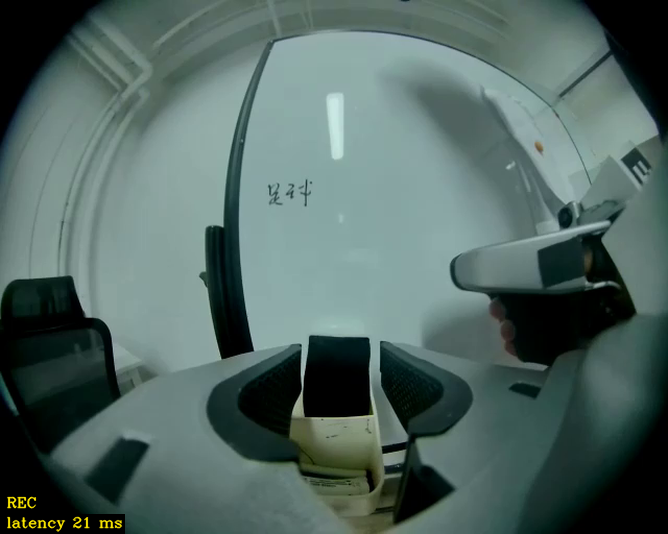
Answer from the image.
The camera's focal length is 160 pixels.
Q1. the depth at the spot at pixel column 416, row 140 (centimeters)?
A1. 14.4 cm

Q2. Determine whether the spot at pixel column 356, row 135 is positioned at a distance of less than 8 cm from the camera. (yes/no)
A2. No

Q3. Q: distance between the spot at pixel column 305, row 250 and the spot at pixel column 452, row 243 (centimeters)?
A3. 14.9 cm

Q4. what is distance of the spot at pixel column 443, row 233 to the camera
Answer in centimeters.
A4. 14.3 cm

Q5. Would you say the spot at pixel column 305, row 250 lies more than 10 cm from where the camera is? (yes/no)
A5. Yes

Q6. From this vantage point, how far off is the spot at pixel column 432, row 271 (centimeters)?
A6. 14.3 cm

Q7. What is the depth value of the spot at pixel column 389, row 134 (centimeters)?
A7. 14.5 cm

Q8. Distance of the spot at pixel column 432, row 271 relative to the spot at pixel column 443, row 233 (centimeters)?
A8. 4.2 cm

